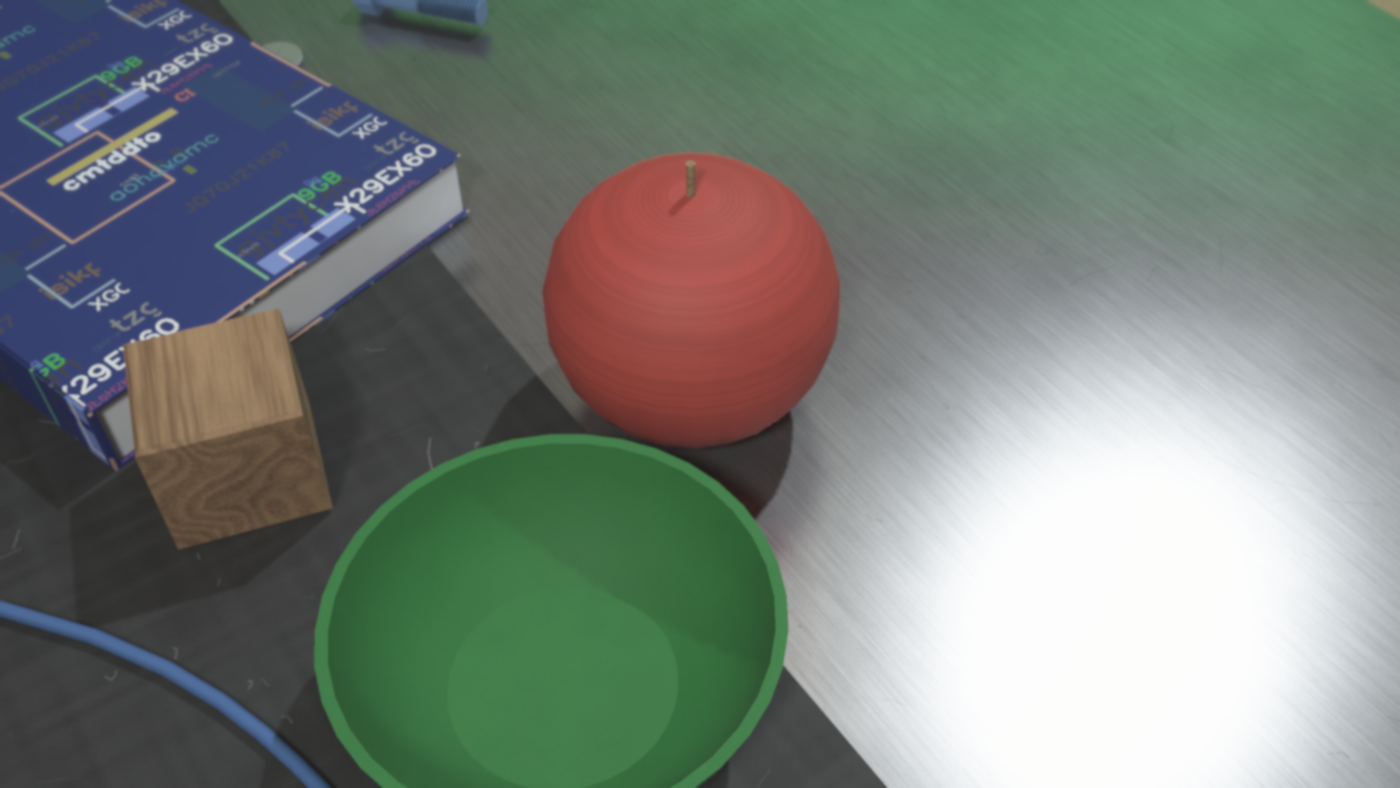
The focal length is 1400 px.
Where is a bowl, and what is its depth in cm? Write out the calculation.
Location: (552, 623)
Edge pixels: (319, 611), (787, 611)
Size in the image = 787 - 319 = 468 px
True size ≈ 10.9 cm
Distance from the camera = focal length · true size / size in the image = 1400 · 10.9 / 468 = 32.6 cm
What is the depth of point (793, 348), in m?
0.365
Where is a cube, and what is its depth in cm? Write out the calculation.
Location: (224, 428)
Edge pixels: (198, 327), (245, 530)
Size in the image = √((245 - 198)² + (530 - 327)²) = 208 px
True size ≈ 5.6 cm
Distance from the camera = focal length · true size / size in the image = 1400 · 5.6 / 208 = 37.7 cm
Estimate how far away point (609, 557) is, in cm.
36.8
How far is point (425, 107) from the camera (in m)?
0.517
